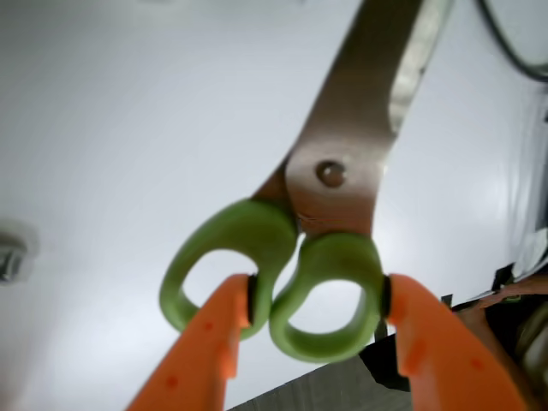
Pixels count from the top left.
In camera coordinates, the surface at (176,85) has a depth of 6.3 inches.
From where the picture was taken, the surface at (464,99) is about 9.0 inches away.
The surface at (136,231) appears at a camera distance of 7.1 inches.
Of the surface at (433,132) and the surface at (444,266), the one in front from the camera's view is the surface at (433,132).
